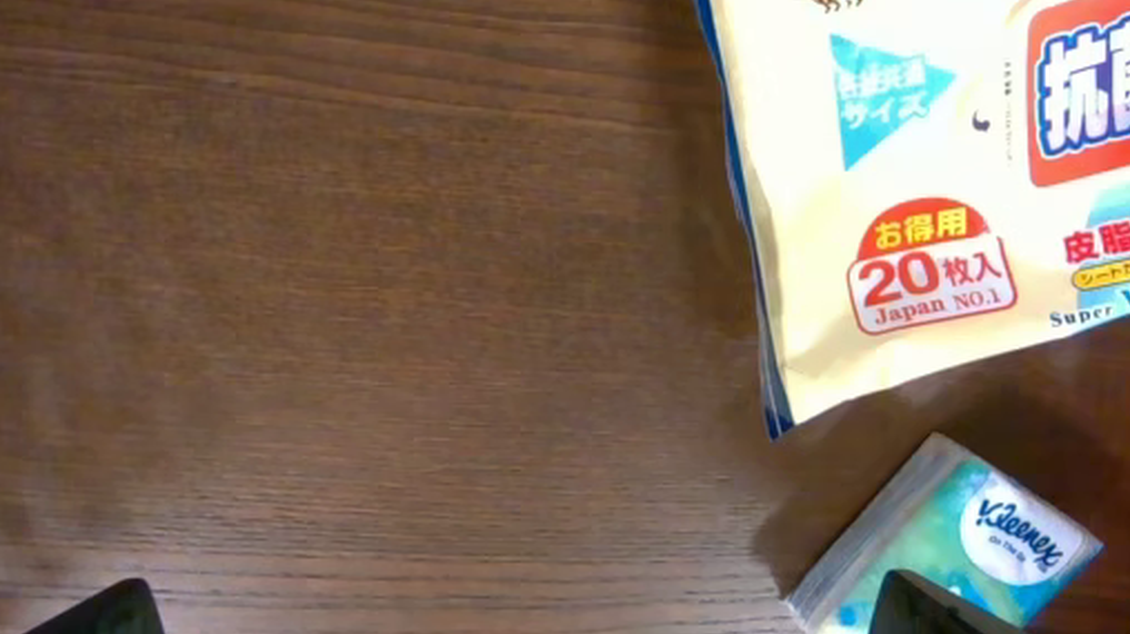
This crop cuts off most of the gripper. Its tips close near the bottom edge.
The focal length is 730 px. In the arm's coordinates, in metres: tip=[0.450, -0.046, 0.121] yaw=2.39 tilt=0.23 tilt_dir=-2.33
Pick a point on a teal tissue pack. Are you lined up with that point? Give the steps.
Teal tissue pack: pixel (957, 526)
Going straight down, the gripper lands at: (520, 378)
Gap right in the picture ≈ 0.125 m
Gap up in the picture ≈ -0.037 m
Picture right, in the arm's axes = (cos(yaw), sin(yaw)) = (cos(2.39), sin(2.39)) = (-0.731, 0.683)
Picture up, in the arm's axes = (-sin(yaw), cos(yaw)) = (-0.683, -0.731)
Move = gap right × picture right + gap up × picture up = 0.125 × (-0.731, 0.683) + (-0.037) × (-0.683, -0.731) = (-0.066, 0.112) m
Target = tip + move = (0.450, -0.046) + (-0.066, 0.112) = (0.384, 0.066) m
Distance to move = √((-0.066)² + 0.112²) = 0.130 m
Lined up (within 0.02 m)? 0.130 ≥ 0.02, so no
